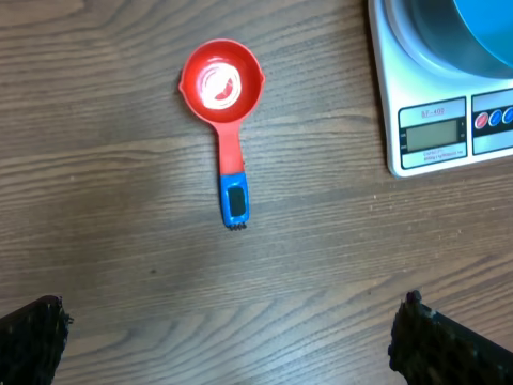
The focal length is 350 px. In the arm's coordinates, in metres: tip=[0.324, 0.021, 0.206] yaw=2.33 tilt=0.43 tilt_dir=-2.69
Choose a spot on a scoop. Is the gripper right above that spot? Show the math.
Scoop: pixel (223, 76)
Going straight down, the gripper lands at: (201, 218)
Error right in the picture ≈ 0.017 m
Error up in the picture ≈ 0.119 m
Picture right, in the arm's axes = (cos(yaw), sin(yaw)) = (cos(2.33), sin(2.33)) = (-0.688, 0.725)
Picture up, in the arm's axes = (-sin(yaw), cos(yaw)) = (-0.725, -0.688)
Move = error right * picture right + error up * picture up = 0.017 * (-0.688, 0.725) + 0.119 * (-0.725, -0.688) = (-0.098, -0.070) m
Goal = tip + move = (0.324, 0.021) + (-0.098, -0.070) = (0.226, -0.049) m
Length of the move = sqrt((-0.098)^2 + (-0.070)^2) = 0.120 m
Lined up (within 0.02 m)? 0.120 >= 0.02, so no
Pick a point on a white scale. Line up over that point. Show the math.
White scale: pixel (461, 117)
Going straight down, the gripper lands at: (201, 218)
Error right in the picture ≈ 0.233 m
Error up in the picture ≈ 0.093 m
Picture right, in the arm's axes = (cos(yaw), sin(yaw)) = (cos(2.33), sin(2.33)) = (-0.688, 0.725)
Picture up, in the arm's axes = (-sin(yaw), cos(yaw)) = (-0.725, -0.688)
Move = error right * picture right + error up * picture up = 0.233 * (-0.688, 0.725) + 0.093 * (-0.725, -0.688) = (-0.228, 0.105) m
Goal = tip + move = (0.324, 0.021) + (-0.228, 0.105) = (0.096, 0.126) m
Length of the move = sqrt((-0.228)^2 + 0.105^2) = 0.251 m
Lined up before the move (within 0.02 m)? 0.251 >= 0.02, so no
